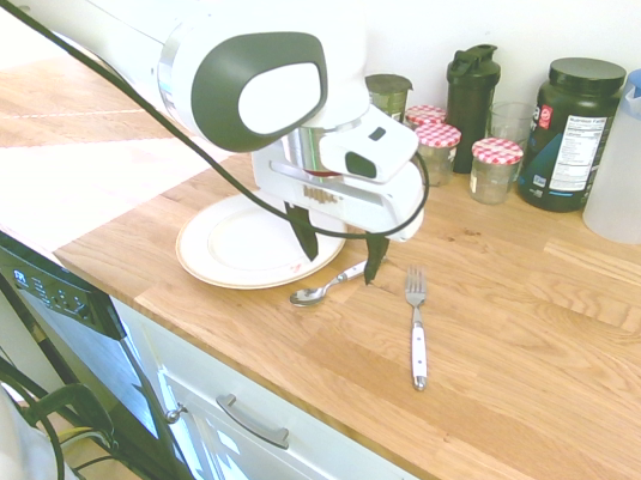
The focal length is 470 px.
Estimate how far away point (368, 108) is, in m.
0.43
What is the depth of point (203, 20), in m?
0.32
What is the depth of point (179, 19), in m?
0.34
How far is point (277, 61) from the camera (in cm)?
31.5
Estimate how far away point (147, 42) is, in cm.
34.4
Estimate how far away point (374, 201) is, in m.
0.46
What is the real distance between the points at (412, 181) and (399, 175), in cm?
1.7
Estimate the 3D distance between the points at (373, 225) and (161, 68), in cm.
23.9
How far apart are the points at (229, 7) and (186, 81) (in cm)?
6.1
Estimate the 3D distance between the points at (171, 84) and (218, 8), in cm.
6.1
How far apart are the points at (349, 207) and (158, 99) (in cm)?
20.4
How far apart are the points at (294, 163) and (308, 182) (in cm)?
2.5
